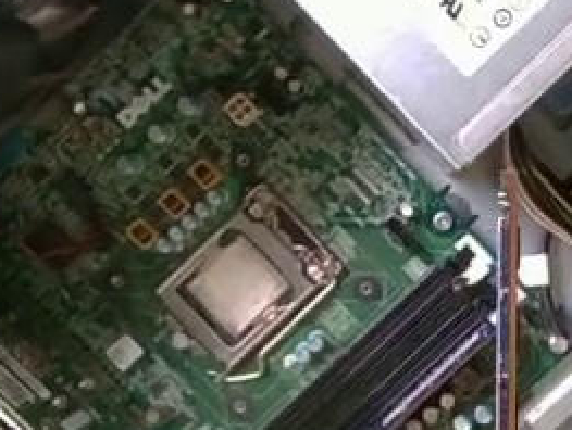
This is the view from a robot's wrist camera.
At what distance from the camera does the point at (457,181) appear?
~36.6 centimeters
distance from camera to the point at (283,170)?
~37.0 centimeters
please estimate depth for the point at (325,163)
~36.7 centimeters
What's the camera depth reading for the point at (327,87)?
~36.7 centimeters
Let me know the depth of the point at (101,96).
~38.2 centimeters
